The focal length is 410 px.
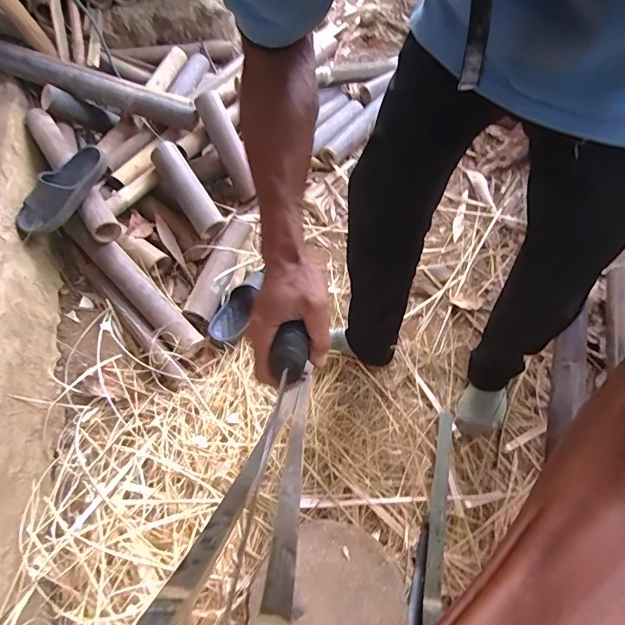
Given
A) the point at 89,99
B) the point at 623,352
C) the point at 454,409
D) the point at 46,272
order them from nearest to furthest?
the point at 623,352, the point at 454,409, the point at 46,272, the point at 89,99

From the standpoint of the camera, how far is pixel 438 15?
51.7 cm

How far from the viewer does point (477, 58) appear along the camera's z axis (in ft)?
1.607

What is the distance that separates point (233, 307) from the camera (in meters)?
1.062

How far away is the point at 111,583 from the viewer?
73.2 cm

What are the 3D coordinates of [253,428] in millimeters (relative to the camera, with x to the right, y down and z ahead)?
(-134, 262, 939)

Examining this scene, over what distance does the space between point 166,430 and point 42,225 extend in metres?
0.557

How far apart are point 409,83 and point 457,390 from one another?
0.658m

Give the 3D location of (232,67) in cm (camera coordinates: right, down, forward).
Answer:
(-28.7, -87.6, 148.0)

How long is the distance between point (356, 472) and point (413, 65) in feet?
2.496

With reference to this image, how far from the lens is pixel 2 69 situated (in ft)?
4.028

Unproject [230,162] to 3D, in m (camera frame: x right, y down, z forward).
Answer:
(-0.248, -0.457, 1.258)

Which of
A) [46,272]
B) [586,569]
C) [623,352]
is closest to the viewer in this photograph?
[586,569]

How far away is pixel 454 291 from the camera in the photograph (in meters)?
1.099

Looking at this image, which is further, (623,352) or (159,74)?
(159,74)

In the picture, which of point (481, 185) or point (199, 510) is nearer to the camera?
point (199, 510)

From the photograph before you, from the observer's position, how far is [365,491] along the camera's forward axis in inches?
34.18

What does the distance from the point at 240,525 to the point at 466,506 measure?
0.466 m

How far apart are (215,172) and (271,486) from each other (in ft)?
3.161

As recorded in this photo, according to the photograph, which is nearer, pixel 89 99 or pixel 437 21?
pixel 437 21

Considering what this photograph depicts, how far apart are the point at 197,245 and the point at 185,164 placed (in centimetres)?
25.1

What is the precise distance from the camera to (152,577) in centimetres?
75.8

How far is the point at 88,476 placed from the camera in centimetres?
83.3
